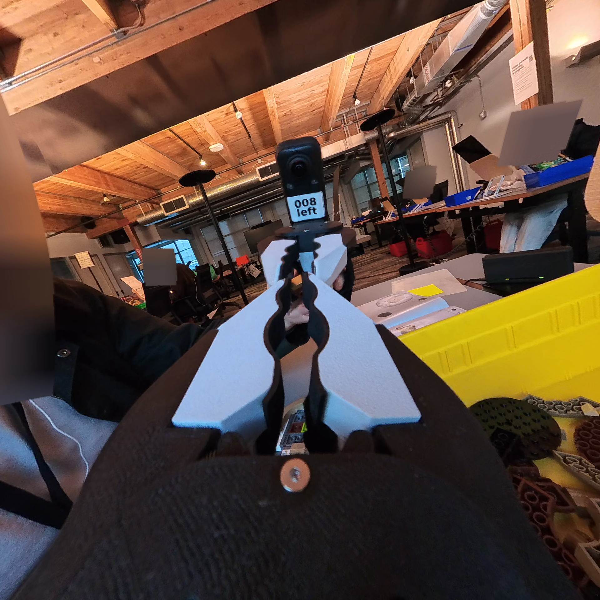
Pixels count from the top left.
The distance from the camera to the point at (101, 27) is 2.3 m.
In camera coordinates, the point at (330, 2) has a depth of 2.4 m.
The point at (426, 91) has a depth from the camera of 4.6 m.
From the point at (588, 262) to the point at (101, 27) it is 4.7 m.
